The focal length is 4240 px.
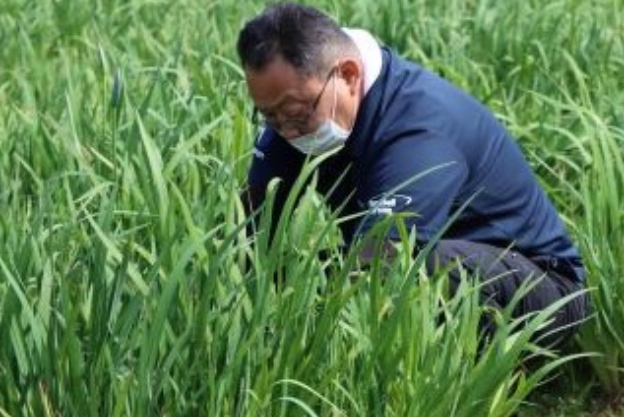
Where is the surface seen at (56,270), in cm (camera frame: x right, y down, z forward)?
(-41, 10, 673)

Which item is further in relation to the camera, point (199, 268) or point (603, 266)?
point (603, 266)

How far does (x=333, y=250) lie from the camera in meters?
6.92

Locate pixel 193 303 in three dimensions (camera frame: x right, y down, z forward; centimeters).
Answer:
(-18, 15, 651)

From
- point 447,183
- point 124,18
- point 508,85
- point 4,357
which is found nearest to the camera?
point 4,357

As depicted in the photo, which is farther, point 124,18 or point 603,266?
point 124,18

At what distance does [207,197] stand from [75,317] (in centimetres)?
92

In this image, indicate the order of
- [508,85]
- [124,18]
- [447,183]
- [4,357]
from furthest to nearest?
[124,18] > [508,85] > [447,183] > [4,357]

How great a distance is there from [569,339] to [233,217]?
1.85 metres

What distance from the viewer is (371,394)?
6726 millimetres

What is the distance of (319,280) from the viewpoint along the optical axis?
22.1 ft

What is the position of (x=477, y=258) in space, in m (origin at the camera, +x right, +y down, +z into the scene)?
(0.30, 0.09, 7.71)

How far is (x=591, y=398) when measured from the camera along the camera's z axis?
879 centimetres

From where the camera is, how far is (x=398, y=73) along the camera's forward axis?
7643mm

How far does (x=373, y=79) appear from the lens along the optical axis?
24.9 ft

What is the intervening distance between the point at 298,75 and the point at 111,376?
3.65 feet

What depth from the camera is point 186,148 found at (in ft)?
25.6

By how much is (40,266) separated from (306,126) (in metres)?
0.86

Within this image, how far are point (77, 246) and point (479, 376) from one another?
785 mm

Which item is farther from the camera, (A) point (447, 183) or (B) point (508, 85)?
(B) point (508, 85)

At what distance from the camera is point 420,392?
6629 mm

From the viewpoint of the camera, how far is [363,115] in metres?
7.57

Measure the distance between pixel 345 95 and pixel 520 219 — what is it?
70cm
